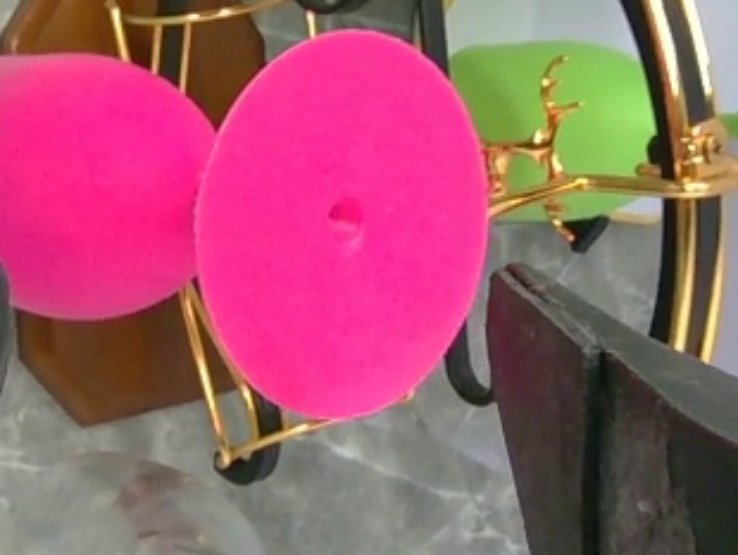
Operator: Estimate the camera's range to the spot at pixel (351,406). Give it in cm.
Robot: Somewhere near 19 cm.
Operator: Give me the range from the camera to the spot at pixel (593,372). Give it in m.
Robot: Estimated at 0.10 m.
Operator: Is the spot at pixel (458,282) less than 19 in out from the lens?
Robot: Yes.
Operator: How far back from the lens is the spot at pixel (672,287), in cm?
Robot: Roughly 24 cm.
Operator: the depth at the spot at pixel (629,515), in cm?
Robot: About 9 cm.
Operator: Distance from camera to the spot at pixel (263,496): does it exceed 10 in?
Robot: Yes.
